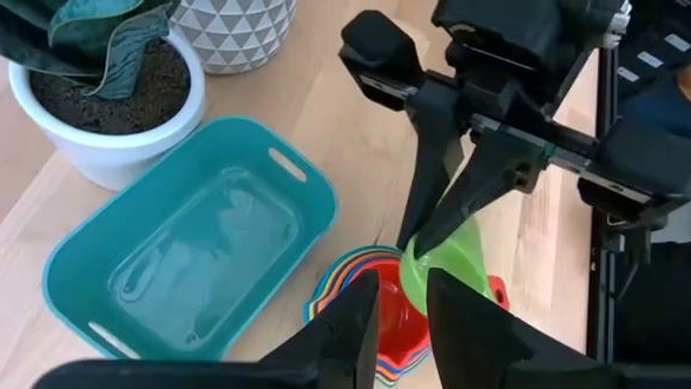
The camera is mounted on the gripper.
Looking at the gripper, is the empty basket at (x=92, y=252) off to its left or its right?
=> Left
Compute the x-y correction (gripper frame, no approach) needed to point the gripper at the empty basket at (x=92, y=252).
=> 0.171m to the left and 0.041m down
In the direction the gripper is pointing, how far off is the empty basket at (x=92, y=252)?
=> 0.105m
